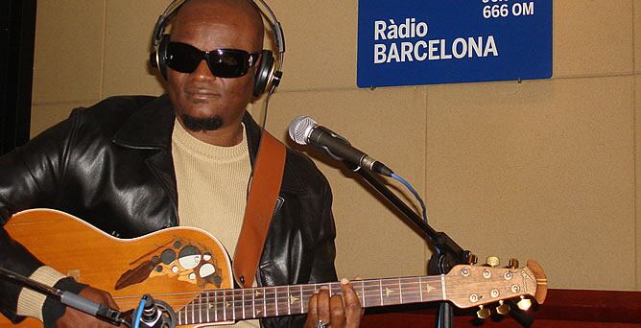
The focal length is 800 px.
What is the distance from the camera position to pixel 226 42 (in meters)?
3.04

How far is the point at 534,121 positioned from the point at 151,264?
1.81 m

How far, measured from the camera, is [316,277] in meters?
3.10

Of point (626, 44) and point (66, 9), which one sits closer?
point (626, 44)

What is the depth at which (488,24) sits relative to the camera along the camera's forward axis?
3.53 m

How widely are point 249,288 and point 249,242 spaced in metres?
0.31

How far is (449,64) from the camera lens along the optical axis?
11.8ft

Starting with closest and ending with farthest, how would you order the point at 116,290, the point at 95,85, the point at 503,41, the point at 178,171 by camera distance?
the point at 116,290, the point at 178,171, the point at 503,41, the point at 95,85

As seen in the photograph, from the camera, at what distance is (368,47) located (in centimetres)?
375

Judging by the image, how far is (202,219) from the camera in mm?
2873

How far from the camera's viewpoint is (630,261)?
10.6 feet

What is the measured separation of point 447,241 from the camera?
2350 mm

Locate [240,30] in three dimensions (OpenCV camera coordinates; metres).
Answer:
(-0.31, -0.52, 3.09)

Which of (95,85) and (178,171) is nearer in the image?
(178,171)

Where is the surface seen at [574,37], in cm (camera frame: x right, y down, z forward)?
(109, -54, 344)

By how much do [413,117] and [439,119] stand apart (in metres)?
0.13

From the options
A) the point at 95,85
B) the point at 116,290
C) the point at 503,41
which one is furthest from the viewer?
the point at 95,85

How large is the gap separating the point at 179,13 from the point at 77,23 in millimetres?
1541

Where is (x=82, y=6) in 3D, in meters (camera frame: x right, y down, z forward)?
(-1.32, -0.87, 4.43)

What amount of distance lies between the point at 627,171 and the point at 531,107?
0.48 metres

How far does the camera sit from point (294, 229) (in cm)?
306

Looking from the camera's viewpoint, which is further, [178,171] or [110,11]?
[110,11]

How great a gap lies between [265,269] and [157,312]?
119 cm
